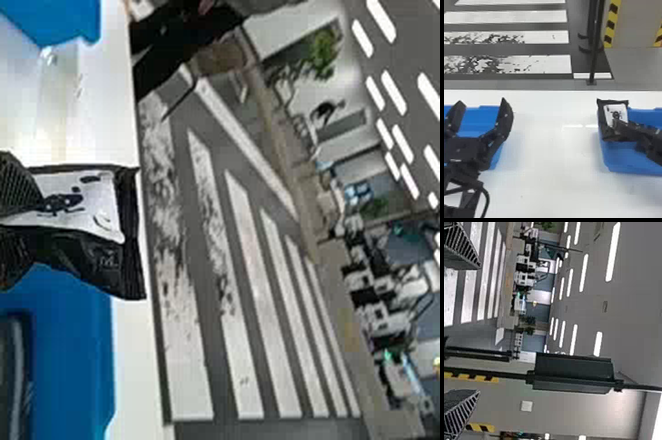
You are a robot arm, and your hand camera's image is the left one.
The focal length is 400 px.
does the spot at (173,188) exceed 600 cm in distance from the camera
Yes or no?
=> no
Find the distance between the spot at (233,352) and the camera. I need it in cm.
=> 257.6 cm, roughly.
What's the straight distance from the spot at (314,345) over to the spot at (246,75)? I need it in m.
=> approx 4.460 m
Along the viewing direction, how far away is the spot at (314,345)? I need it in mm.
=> Its depth is about 4560 mm.
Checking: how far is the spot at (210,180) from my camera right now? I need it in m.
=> Around 3.453 m.
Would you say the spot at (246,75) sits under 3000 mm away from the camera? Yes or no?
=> no
